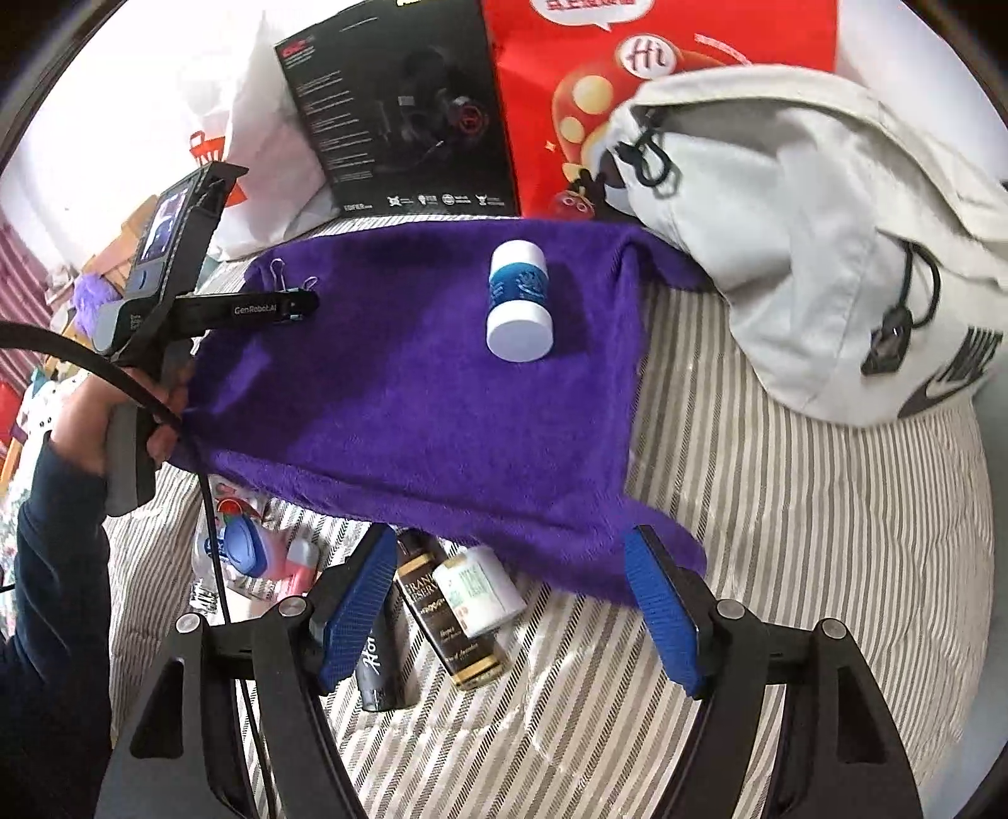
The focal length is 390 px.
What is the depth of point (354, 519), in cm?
18.7
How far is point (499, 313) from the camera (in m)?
0.198
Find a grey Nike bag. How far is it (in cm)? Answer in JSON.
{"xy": [792, 237], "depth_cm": 12.0}
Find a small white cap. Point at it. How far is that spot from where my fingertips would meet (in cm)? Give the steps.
Where the fingertips would meet: pixel (515, 536), depth ≈ 12.9 cm
Small white cap: pixel (520, 328), depth ≈ 19.7 cm
Forward = object depth − fingertip depth = 19.7 − 12.9 = 6.8 cm
Right of the fingertips ≈ 0.3 cm
Down from the fingertips ≈ -8.9 cm
Straight-line distance = √(forward² + right² + down²) = √(6.8² + 0.3² + (-8.9)²) = 11.2 cm
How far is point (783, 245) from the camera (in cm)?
13.1
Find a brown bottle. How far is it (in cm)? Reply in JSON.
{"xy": [470, 663], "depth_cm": 14.4}
